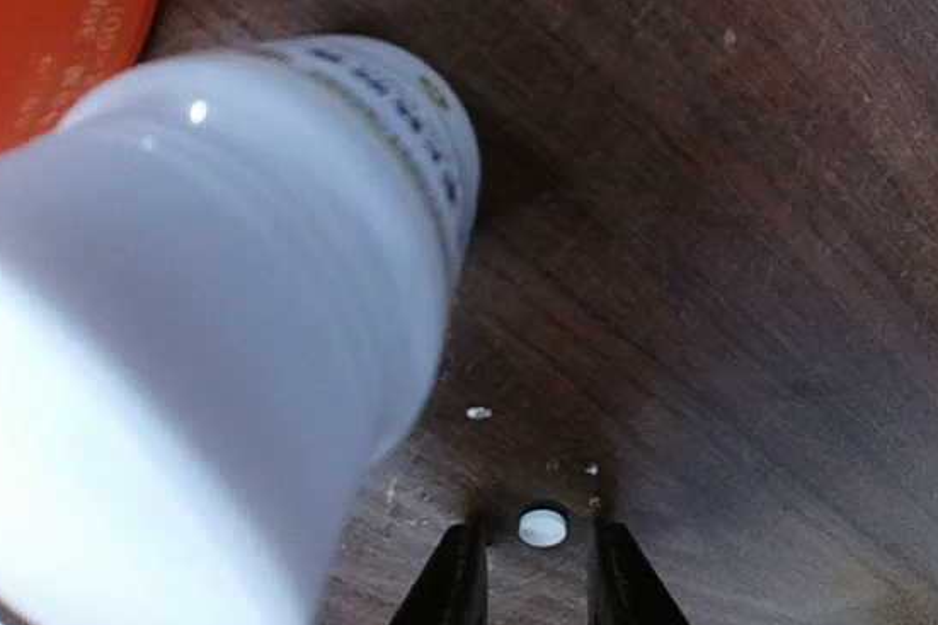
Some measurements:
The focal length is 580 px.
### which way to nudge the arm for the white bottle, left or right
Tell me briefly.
Confirmed: left.

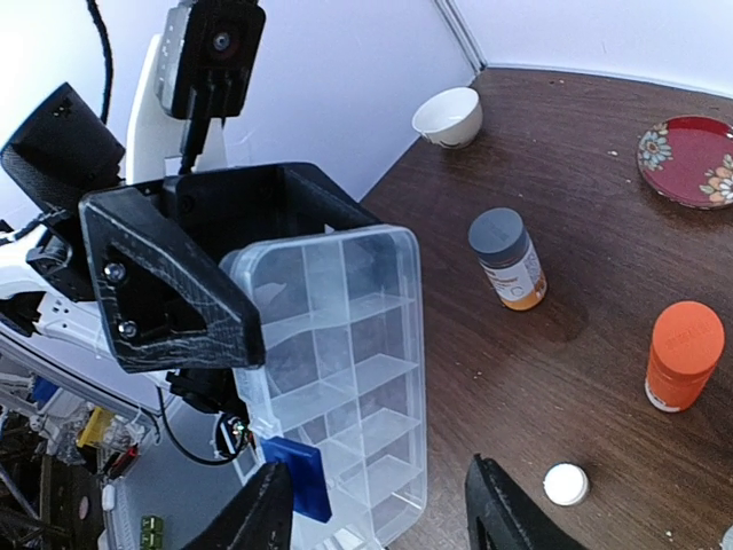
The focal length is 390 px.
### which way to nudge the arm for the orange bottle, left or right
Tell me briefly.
Confirmed: right.

